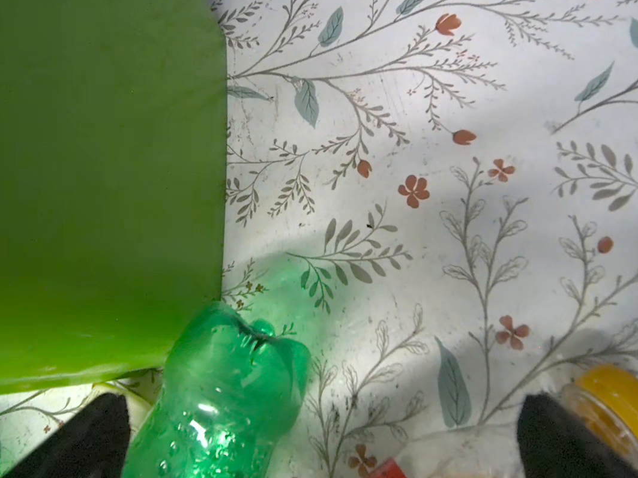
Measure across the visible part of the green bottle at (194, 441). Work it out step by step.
Actual span ≈ 5.2 cm
Opposite edges: (145, 421), (268, 471)
Span in the image = √((268 − 145)² + (471 − 421)²) = 133 px
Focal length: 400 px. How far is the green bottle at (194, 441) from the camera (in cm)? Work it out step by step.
Distance from the camera = focal length × actual span / span in the image = 400 × 5.2 / 133 = 15.6 cm
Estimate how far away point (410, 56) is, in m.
0.25
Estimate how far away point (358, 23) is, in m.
0.27
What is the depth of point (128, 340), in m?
0.16
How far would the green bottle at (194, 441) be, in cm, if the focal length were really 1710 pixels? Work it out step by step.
Distance from the camera = focal length × actual span / span in the image = 1710 × 5.2 / 133 = 66.9 cm
